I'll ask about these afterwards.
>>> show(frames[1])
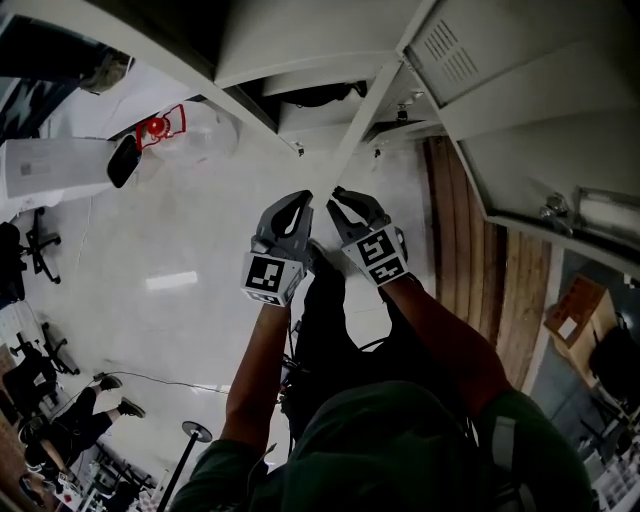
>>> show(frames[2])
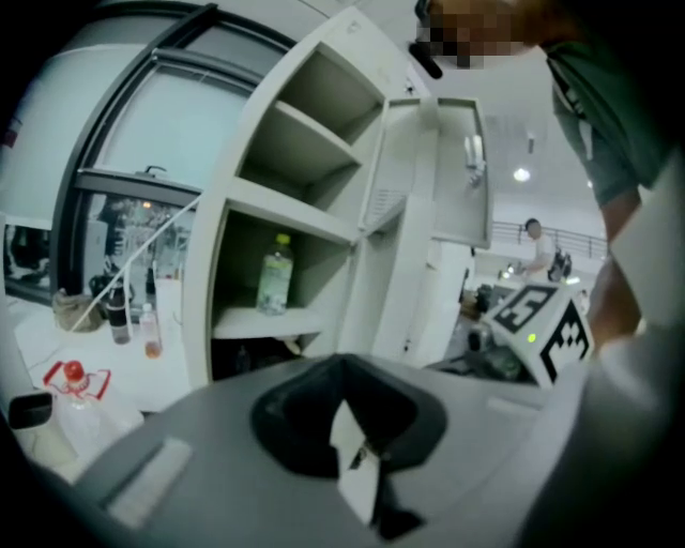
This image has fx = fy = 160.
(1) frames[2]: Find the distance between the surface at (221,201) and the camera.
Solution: 16.2 cm
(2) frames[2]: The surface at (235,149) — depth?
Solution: 15.5 cm
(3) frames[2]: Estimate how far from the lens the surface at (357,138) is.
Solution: 40.4 cm
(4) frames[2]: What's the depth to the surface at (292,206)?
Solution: 22.4 cm
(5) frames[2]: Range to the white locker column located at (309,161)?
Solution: 40.2 cm
